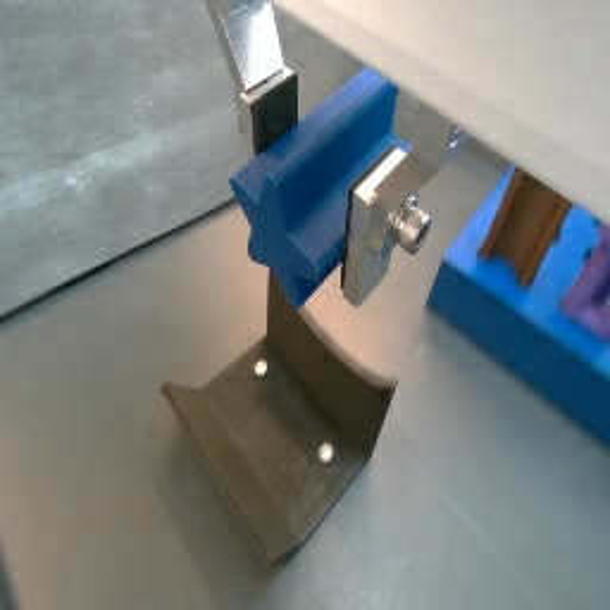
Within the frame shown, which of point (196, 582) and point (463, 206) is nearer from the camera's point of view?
point (196, 582)

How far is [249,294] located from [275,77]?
24.7 cm

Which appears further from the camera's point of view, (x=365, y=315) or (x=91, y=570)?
(x=365, y=315)

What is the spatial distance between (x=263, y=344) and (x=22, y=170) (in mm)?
250

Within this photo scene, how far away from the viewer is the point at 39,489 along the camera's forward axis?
0.833 ft

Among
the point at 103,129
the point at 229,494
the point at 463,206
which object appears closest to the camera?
the point at 229,494

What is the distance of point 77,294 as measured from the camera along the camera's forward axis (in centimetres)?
35.1

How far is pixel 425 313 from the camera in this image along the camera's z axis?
0.378 metres

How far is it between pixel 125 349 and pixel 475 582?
30.1 cm

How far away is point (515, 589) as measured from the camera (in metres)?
0.247

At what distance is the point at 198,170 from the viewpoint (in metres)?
0.422

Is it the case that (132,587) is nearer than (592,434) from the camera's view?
Yes

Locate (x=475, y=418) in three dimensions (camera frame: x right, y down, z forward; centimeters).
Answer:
(15.1, 7.3, 31.6)

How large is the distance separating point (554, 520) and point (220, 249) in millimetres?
345

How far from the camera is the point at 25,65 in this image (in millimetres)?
341

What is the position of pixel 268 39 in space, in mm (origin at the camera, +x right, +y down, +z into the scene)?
(-11, -70, 130)

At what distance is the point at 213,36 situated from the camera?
0.444 m

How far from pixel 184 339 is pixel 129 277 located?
8.6 cm

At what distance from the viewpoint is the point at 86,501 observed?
0.252m

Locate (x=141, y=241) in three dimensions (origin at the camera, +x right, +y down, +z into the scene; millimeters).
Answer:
(-162, -49, 384)

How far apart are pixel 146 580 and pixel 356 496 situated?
0.145 meters

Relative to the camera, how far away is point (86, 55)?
368mm

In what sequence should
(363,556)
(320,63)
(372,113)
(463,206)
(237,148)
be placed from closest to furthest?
1. (372,113)
2. (363,556)
3. (237,148)
4. (463,206)
5. (320,63)
